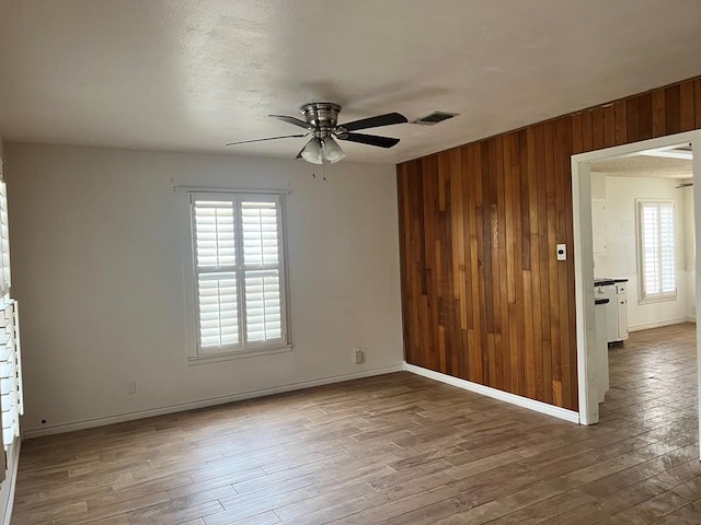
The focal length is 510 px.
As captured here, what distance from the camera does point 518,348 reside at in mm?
4602

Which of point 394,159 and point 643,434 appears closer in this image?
point 643,434

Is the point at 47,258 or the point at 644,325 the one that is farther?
the point at 644,325

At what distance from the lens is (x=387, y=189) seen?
603 cm

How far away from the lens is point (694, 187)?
3.24m

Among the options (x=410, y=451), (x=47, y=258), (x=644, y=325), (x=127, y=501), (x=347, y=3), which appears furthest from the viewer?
(x=644, y=325)

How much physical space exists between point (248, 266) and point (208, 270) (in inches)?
15.4

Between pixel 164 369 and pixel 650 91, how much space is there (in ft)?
14.9

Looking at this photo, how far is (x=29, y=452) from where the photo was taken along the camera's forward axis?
13.0ft

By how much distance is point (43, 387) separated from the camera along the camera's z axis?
4340 millimetres

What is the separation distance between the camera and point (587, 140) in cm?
391

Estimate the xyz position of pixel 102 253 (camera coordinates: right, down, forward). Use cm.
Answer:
(-221, -8, 457)

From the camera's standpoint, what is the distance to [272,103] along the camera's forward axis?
3.41 m

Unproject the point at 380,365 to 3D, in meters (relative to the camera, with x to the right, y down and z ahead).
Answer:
(0.35, 1.21, 6.00)

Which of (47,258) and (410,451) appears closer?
(410,451)

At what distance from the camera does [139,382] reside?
4711 mm

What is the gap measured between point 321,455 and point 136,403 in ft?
6.66

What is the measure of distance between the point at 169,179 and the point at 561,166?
137 inches

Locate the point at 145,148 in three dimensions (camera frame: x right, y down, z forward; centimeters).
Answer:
(-186, -104, 465)

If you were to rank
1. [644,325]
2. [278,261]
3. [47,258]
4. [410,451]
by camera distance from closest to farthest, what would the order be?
1. [410,451]
2. [47,258]
3. [278,261]
4. [644,325]

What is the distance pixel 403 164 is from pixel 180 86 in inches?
132

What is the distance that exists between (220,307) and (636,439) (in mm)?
3685

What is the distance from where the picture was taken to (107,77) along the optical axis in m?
2.84
